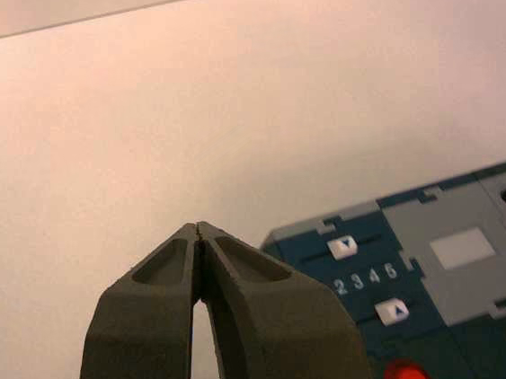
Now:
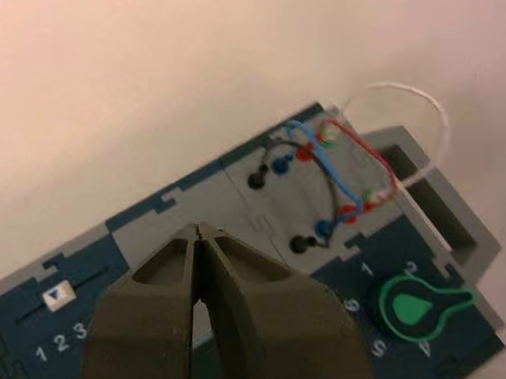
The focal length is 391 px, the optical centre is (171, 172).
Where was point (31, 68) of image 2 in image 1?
[100, 143]
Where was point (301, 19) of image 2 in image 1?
[351, 127]
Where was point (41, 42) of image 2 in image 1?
[113, 121]
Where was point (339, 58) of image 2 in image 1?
[386, 167]
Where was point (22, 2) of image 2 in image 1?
[100, 84]
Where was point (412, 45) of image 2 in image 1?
[458, 163]
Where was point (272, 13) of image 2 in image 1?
[325, 119]
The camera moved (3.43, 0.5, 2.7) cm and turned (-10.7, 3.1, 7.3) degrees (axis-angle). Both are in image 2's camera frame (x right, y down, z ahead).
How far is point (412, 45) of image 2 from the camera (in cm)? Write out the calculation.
Match in image 1: (458, 163)
Lens distortion: small
Corrected for the turn = (458, 163) rotated by (10.7, -3.1, -7.3) degrees = (427, 55)
Disparity in x = 427 - 412 = 15 px
Pixels from centre = 427 - 171 = 256 px
Depth = (focal length * move right - pixels from centre * move ahead) / disparity = (391 * 3.43 - 256 * 2.7) / 15 = (1341.13 - 691.2) / 15 = 649.93 / 15 = 43.3 cm
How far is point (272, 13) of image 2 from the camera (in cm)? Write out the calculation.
Match in image 1: (325, 119)
Lens distortion: small
Corrected for the turn = (325, 119) rotated by (10.7, -3.1, -7.3) degrees = (295, 25)
Disparity in x = 295 - 272 = 23 px
Pixels from centre = 295 - 171 = 124 px
Depth = (focal length * move right - pixels from centre * move ahead) / disparity = (391 * 3.43 - 124 * 2.7) / 23 = (1341.13 - 334.8) / 23 = 1006.33 / 23 = 43.8 cm
